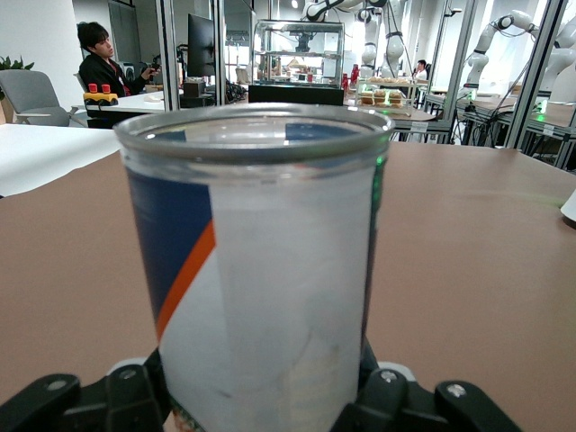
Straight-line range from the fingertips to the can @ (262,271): 9.4 cm.
